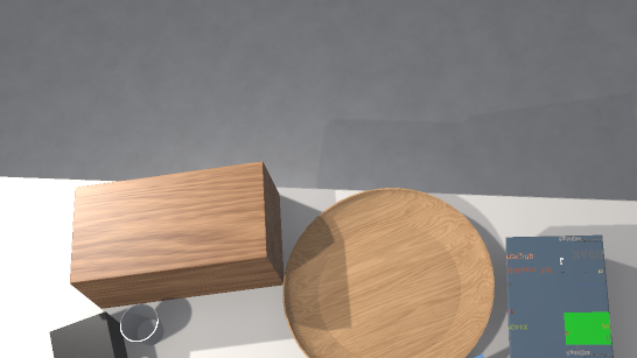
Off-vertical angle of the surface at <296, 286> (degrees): 61
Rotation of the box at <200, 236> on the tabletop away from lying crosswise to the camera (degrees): 4
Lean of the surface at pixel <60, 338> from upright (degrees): 90
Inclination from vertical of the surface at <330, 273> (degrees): 90
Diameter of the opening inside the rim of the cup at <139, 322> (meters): 0.04
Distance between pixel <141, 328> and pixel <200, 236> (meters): 0.15
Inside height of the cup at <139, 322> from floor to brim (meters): 0.04
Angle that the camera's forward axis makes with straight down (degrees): 27
